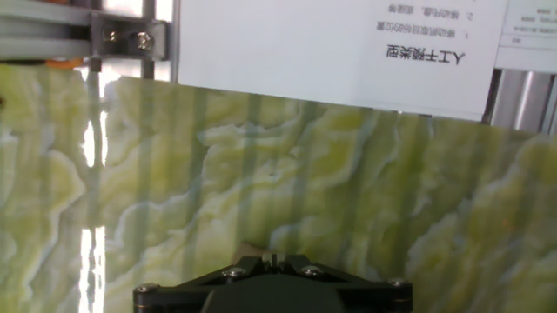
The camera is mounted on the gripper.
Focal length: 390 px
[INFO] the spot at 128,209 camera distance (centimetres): 30.9
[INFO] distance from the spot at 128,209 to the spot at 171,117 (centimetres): 8.2
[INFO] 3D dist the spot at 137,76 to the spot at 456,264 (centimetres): 27.1
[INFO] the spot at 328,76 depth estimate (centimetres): 27.1
